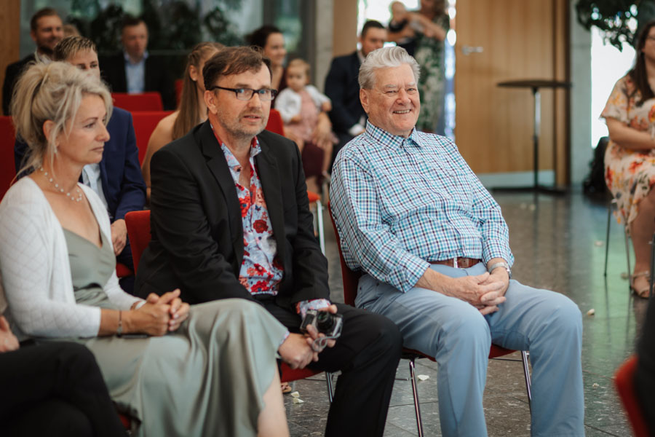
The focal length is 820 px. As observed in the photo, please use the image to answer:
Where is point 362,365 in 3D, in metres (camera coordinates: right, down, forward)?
(0.10, 0.41, 2.31)

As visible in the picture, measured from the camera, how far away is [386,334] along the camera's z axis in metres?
2.33

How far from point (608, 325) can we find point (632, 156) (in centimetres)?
111

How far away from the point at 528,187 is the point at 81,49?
687 centimetres

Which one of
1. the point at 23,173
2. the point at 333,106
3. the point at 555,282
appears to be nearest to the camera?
the point at 23,173

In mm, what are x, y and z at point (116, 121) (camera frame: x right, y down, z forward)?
(-862, -393, 3338)

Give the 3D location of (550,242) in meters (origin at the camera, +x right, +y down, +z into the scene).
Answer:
(1.65, 0.18, 6.06)

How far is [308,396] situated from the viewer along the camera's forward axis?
311 cm

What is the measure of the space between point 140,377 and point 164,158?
0.71 meters

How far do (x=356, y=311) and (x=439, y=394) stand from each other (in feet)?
1.10

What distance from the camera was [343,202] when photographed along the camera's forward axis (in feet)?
8.84

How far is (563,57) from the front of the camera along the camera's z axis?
9508 mm

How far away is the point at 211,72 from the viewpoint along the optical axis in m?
2.48

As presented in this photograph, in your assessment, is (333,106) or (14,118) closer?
(14,118)

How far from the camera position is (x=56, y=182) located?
7.16ft

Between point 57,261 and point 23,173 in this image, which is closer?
point 57,261

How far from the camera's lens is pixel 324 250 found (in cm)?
558

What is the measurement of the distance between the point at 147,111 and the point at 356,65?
1714 mm

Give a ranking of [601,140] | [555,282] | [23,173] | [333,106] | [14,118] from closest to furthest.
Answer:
[14,118], [23,173], [555,282], [333,106], [601,140]

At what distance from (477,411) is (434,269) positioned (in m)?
0.53

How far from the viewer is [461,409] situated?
2.30 metres

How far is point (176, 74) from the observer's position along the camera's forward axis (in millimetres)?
7832

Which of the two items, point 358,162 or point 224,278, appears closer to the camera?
point 224,278
